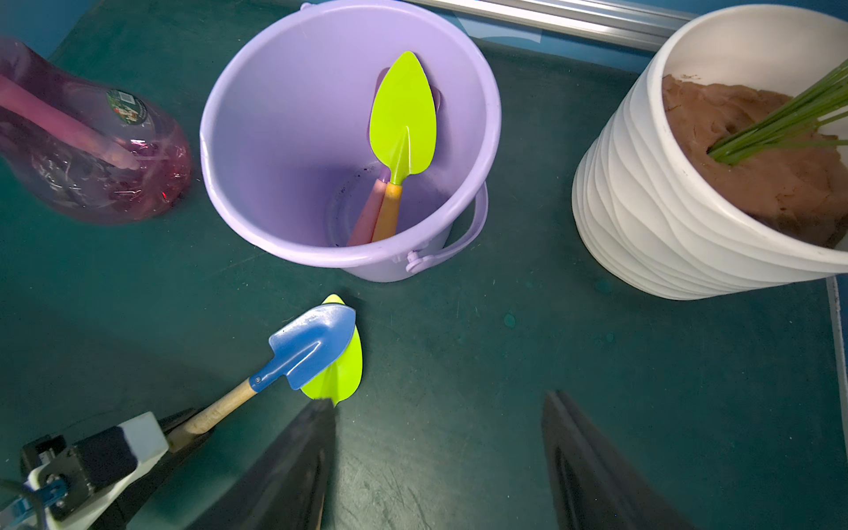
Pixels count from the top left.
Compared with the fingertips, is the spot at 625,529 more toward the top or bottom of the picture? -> Bottom
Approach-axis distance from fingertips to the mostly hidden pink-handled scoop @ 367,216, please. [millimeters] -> 246mm
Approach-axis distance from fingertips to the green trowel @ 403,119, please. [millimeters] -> 249mm
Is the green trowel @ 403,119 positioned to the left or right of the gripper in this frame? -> Left
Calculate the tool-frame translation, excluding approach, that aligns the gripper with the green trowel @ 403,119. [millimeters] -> Left by 27mm, up by 66mm
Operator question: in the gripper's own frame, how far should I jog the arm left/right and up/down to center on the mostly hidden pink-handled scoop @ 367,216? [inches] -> Left by 2.7in, down by 1.0in
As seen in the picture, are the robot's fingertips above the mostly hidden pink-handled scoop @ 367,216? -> No
